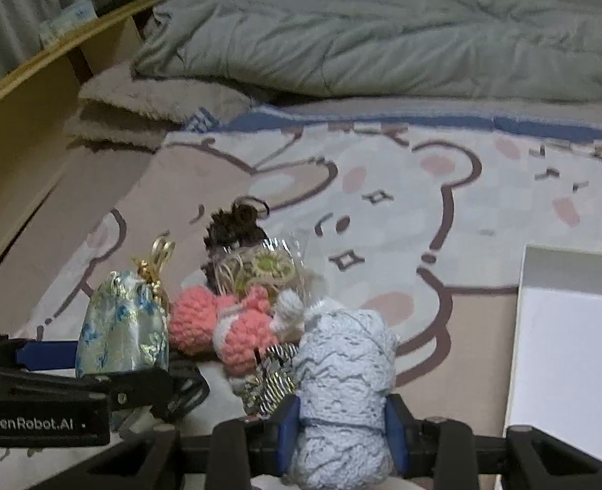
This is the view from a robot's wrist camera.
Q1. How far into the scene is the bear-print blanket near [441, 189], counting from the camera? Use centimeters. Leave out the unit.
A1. 43.5

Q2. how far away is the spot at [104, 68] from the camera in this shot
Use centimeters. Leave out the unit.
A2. 107.8

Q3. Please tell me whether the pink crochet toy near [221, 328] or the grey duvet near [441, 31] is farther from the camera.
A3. grey duvet

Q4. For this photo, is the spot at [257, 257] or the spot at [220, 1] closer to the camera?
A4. spot at [257, 257]

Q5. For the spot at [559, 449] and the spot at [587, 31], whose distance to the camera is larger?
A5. spot at [587, 31]

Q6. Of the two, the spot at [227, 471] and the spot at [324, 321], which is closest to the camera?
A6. spot at [227, 471]

